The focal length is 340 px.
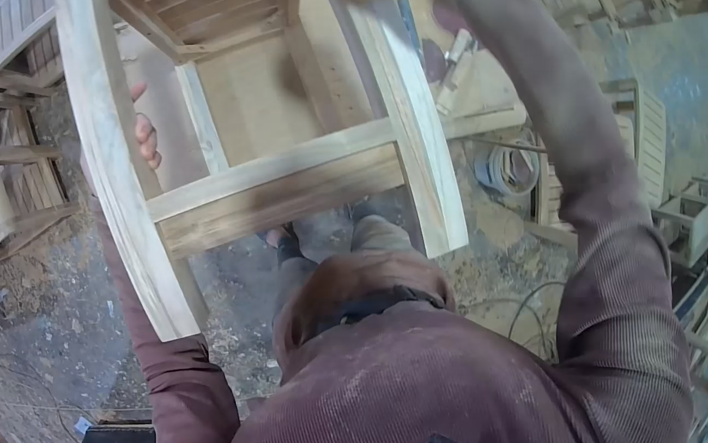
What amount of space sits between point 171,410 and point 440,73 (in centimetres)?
85.3

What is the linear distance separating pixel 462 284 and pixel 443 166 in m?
1.225

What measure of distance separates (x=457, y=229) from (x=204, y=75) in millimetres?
675

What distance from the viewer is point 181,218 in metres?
0.257

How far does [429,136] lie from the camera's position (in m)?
0.279

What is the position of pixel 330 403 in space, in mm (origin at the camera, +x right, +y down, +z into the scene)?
(-10, 112, 186)

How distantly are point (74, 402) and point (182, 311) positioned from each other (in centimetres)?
194.7

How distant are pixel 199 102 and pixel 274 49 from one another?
21.1cm

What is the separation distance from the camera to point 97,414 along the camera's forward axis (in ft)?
3.990

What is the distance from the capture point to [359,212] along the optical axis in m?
1.093

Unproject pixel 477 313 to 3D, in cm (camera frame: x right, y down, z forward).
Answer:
(58.6, 41.3, 143.9)

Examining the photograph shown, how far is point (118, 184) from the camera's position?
9.06 inches

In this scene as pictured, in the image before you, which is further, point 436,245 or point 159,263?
point 436,245

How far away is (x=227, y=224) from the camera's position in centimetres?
26.8

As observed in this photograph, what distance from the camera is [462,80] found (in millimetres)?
734

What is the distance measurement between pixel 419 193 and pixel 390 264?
0.543 feet

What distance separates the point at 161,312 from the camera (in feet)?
0.841

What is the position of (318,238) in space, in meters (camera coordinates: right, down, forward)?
(-0.131, 0.065, 1.253)

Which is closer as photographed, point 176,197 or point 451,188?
point 176,197

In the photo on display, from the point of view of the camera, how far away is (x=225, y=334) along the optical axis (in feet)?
4.156
